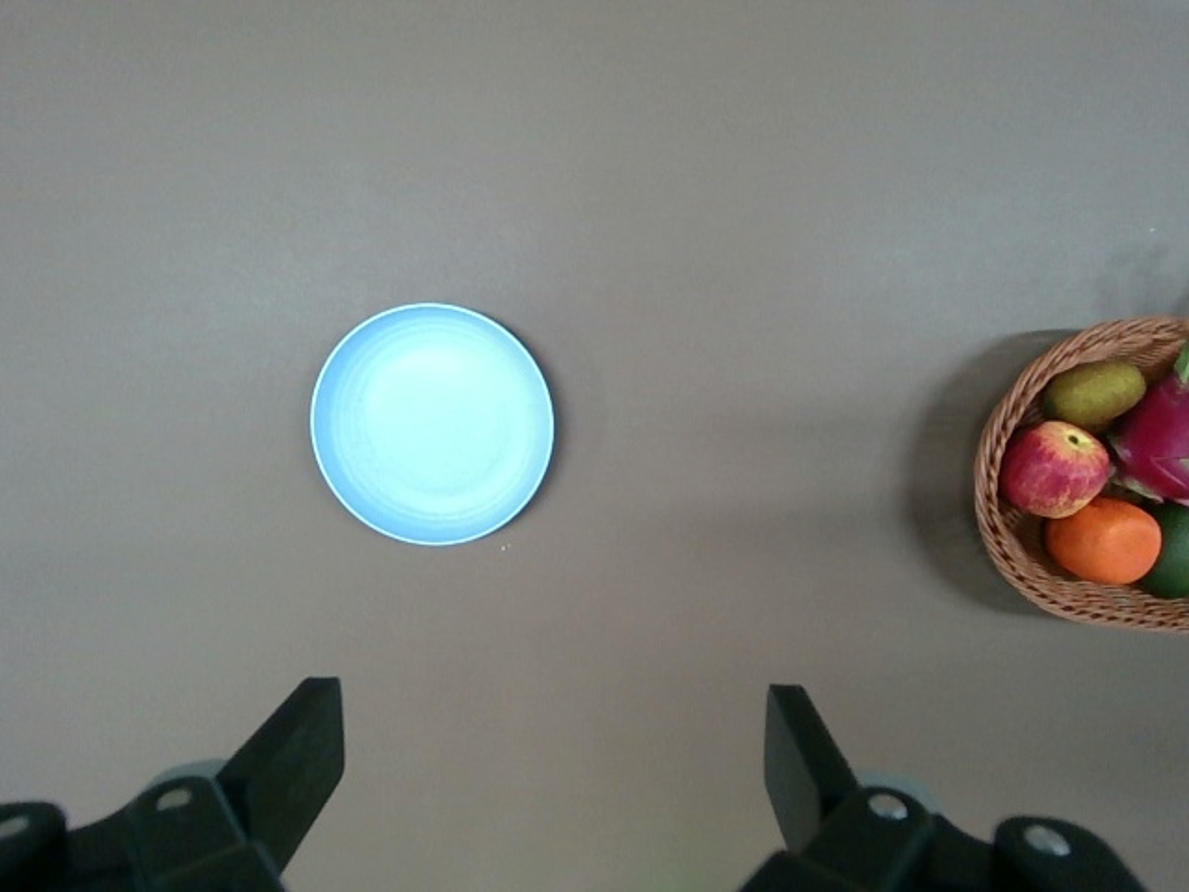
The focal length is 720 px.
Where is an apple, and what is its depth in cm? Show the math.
Location: (1054, 469)
Edges: (1031, 514), (1075, 426)
Size in the image = √((1075 − 1031)² + (514 − 426)²) = 98 px
True size ≈ 7.5 cm
Distance = focal length × true size / size in the image = 720 × 7.5 / 98 = 55.1 cm
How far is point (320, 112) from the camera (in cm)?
57.2
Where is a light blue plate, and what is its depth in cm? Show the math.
Location: (431, 413)
Edges: (311, 424), (552, 424)
Size in the image = 552 − 311 = 241 px
True size ≈ 19.6 cm
Distance = focal length × true size / size in the image = 720 × 19.6 / 241 = 58.6 cm
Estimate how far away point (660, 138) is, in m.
0.577
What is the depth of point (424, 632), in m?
0.636
